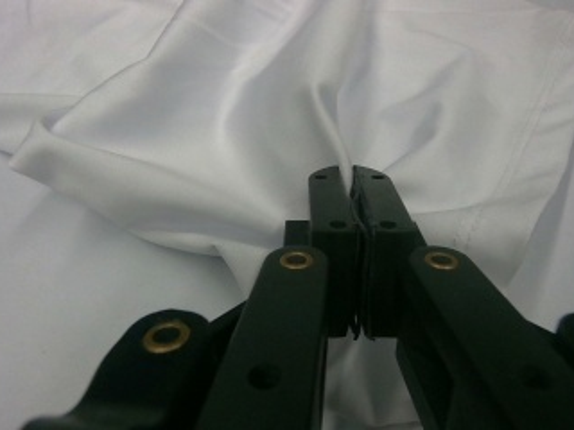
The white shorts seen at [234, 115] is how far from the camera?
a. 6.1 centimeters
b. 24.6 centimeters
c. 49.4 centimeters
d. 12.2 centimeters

d

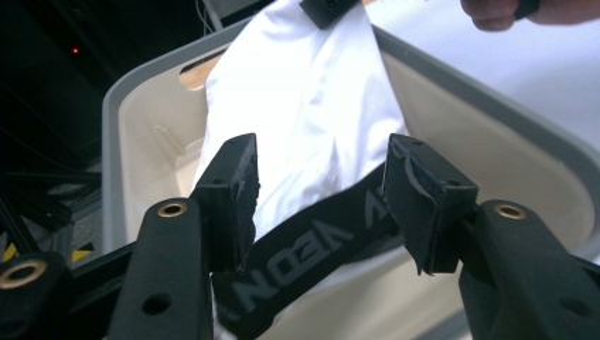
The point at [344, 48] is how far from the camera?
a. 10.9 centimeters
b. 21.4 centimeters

b

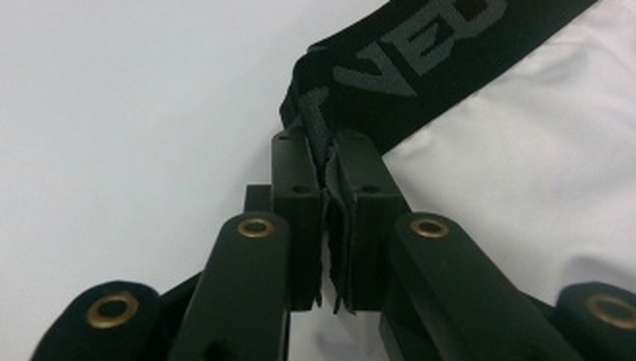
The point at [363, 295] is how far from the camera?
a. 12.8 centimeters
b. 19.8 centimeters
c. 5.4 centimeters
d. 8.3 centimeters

d

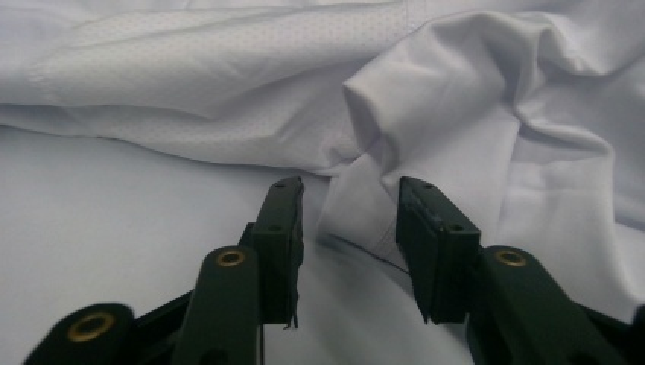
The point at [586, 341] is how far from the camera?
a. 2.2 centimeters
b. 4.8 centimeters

b

